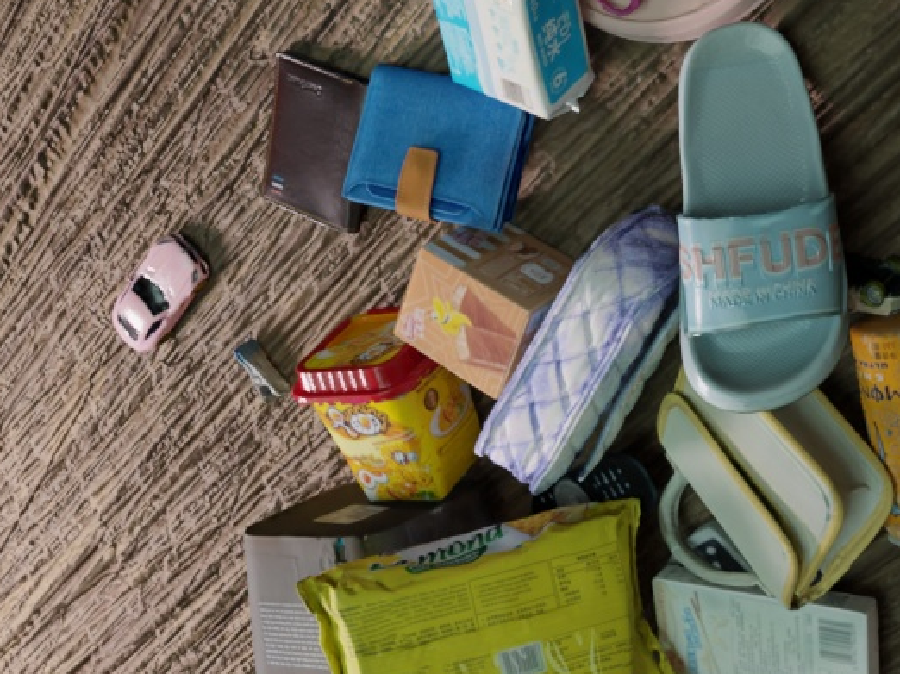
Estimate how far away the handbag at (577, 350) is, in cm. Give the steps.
Opposite edges: (671, 214), (520, 481)
True size ~ 20.7 cm
Size in the image = sqrt((671 - 520)**2 + (481 - 214)**2) = 307 px
Focal length ~ 1580 px
Distance = focal length * true size / size in the image = 1580 * 20.7 / 307 = 106.5 cm
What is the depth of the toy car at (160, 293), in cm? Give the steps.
Opposite edges: (192, 243), (124, 343)
True size ~ 10.3 cm
Size in the image = sqrt((192 - 124)**2 + (343 - 243)**2) = 121 px
Distance = focal length * true size / size in the image = 1580 * 10.3 / 121 = 134.5 cm
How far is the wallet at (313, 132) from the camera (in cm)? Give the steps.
Opposite edges: (327, 68), (310, 218)
True size ~ 11.6 cm
Size in the image = sqrt((327 - 310)**2 + (218 - 68)**2) = 151 px
Distance = focal length * true size / size in the image = 1580 * 11.6 / 151 = 121.4 cm
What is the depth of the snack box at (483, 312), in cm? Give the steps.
Opposite edges: (514, 226), (436, 363)
True size ~ 11.2 cm
Size in the image = sqrt((514 - 436)**2 + (363 - 226)**2) = 158 px
Distance = focal length * true size / size in the image = 1580 * 11.2 / 158 = 112.0 cm
